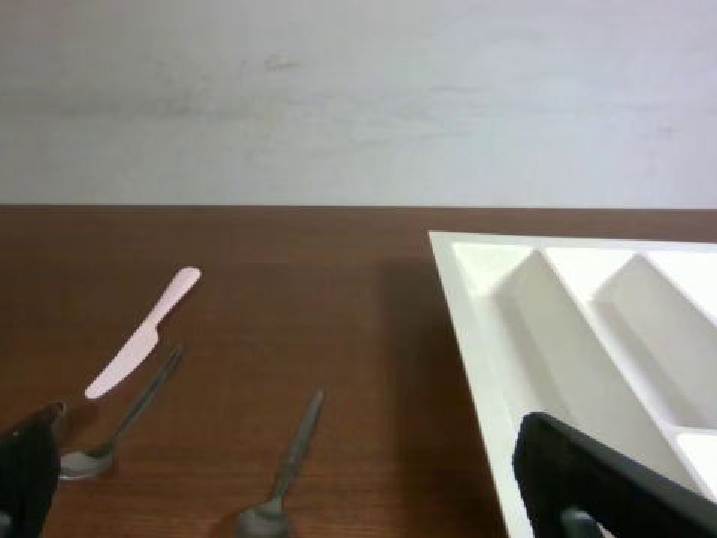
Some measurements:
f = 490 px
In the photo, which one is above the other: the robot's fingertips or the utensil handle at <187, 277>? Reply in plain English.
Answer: The utensil handle at <187, 277> appears above the robot's fingertips in the photo.
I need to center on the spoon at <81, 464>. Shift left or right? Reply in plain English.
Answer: For alignment with the spoon at <81, 464>, the direction of travel is left.
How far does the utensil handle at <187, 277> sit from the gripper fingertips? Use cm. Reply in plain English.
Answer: Right now, the utensil handle at <187, 277> is 37.8 cm from the gripper tips.
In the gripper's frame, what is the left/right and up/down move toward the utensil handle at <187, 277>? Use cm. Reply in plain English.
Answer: Aligning the claw with the utensil handle at <187, 277> in the gripper frame takes 9.8 cm to the left and 13.6 cm down.
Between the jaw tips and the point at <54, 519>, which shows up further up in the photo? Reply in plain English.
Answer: The jaw tips are further up in the photo.
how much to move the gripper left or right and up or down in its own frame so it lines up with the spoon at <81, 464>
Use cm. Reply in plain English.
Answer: Aligning the claw with the spoon at <81, 464> in the end effector's frame takes 12.1 cm to the left and 15.1 cm down.
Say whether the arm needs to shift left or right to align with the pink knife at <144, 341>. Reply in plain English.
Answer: Aligning the TCP with the pink knife at <144, 341> requires a shift to the left.
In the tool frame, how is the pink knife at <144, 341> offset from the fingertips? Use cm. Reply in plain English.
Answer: The hand-frame displacement from the fingertips to the pink knife at <144, 341> is 11.5 cm to the left, 14.6 cm down and 24.7 cm forward.
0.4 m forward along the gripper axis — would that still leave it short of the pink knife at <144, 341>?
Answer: no
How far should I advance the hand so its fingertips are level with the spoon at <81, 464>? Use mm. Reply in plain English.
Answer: The forward offset of the spoon at <81, 464> from the gripper's fingertips along the approach axis is 130 mm.
